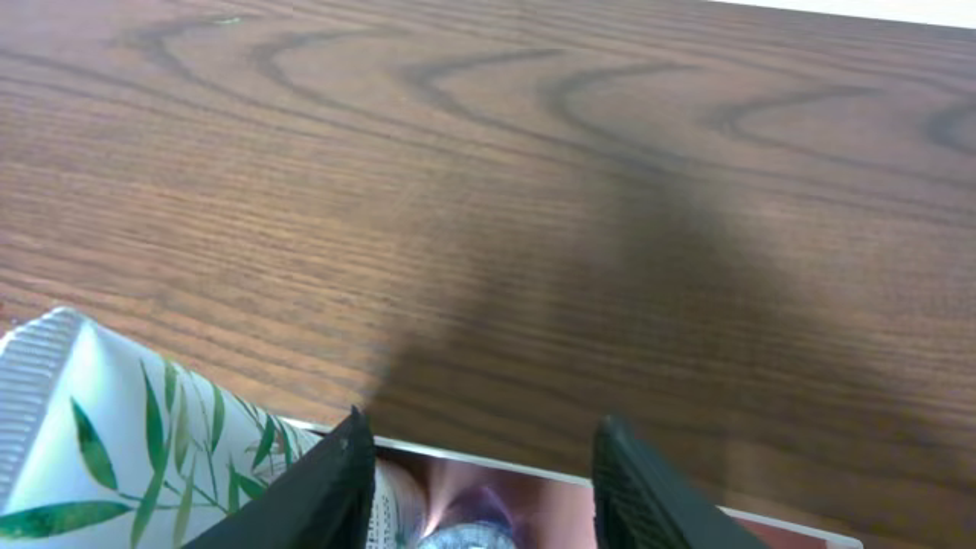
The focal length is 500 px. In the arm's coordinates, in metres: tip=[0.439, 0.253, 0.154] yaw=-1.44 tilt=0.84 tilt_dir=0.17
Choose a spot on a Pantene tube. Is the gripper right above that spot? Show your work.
Pantene tube: pixel (141, 452)
Spot straight below the gripper: (499, 474)
Error right in the picture ~ -0.042 m
Error up in the picture ~ -0.003 m
Picture right, in the arm's axes = (cos(yaw), sin(yaw)) = (cos(-1.44), sin(-1.44)) = (0.130, -0.991)
Picture up, in the arm's axes = (-sin(yaw), cos(yaw)) = (0.991, 0.130)
Move = error right * picture right + error up * picture up = -0.042 * (0.130, -0.991) + (-0.003) * (0.991, 0.130) = (-0.008, 0.041) m
New position = tip + move = (0.439, 0.253) + (-0.008, 0.041) = (0.431, 0.294) m
Length of the move = sqrt((-0.008)**2 + 0.041**2) = 0.042 m
Lined up (within 0.02 m)? 0.042 >= 0.02, so no
